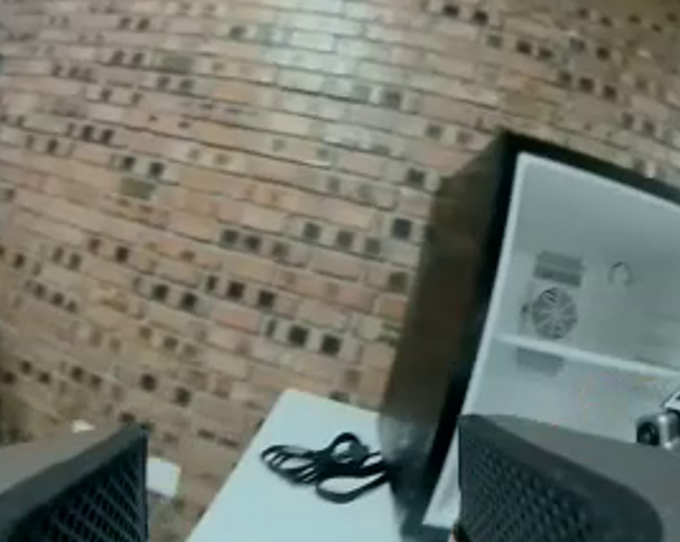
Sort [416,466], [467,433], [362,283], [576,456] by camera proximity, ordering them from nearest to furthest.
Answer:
1. [576,456]
2. [467,433]
3. [416,466]
4. [362,283]

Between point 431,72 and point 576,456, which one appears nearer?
point 576,456

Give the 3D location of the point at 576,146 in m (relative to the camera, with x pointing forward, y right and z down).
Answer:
(0.886, 0.616, -0.309)

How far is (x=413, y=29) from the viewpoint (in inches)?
35.85

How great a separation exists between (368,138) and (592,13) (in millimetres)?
812

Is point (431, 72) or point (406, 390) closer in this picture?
point (406, 390)

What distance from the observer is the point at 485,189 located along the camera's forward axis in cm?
42.9

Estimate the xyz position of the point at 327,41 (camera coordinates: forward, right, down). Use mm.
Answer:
(918, -27, -610)

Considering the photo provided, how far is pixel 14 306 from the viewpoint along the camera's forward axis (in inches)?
37.19

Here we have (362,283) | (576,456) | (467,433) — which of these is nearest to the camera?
(576,456)

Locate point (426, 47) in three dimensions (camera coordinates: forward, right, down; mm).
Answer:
(908, 237, -586)

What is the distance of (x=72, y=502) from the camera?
0.178ft

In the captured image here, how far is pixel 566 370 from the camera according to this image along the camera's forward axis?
606 millimetres

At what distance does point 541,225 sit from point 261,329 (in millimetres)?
643

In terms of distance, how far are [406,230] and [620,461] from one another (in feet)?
2.83

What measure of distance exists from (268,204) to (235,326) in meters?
0.31

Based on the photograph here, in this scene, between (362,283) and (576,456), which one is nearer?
(576,456)

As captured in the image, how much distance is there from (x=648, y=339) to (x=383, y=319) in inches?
21.10

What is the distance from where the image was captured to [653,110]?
2.890ft

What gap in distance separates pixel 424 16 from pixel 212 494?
1396 millimetres

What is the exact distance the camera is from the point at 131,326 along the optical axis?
3.035ft

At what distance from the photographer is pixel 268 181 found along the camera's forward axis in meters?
0.92

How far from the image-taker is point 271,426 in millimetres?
653
